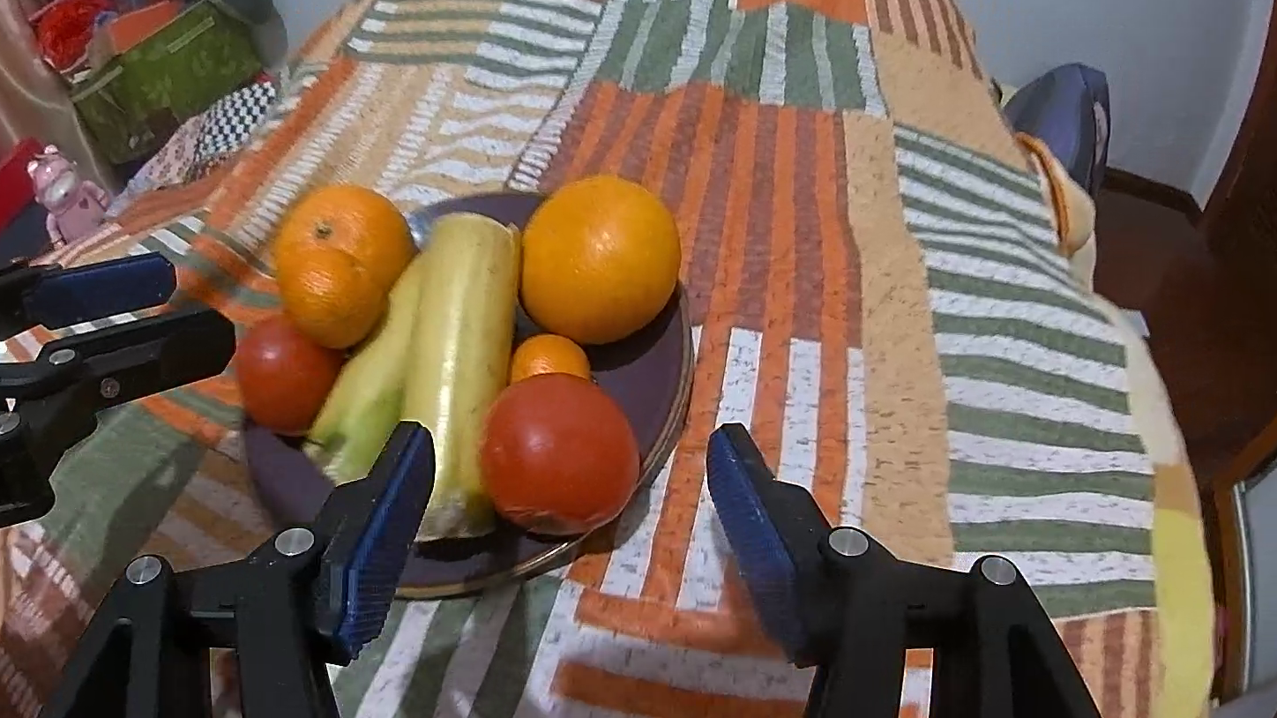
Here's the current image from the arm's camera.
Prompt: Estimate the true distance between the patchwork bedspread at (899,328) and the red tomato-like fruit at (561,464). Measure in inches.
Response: ~6.1 in

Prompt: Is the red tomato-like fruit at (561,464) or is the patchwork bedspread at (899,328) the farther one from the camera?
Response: the patchwork bedspread

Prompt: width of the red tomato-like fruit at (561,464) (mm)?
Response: ~42 mm

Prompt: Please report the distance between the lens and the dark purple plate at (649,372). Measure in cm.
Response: ~19.2 cm

